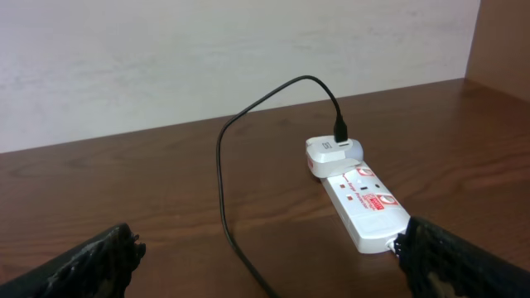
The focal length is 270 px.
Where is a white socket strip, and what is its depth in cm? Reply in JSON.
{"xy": [374, 216], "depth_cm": 28.0}
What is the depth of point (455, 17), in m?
0.578
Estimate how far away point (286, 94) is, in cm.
61.4
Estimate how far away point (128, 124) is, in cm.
59.7
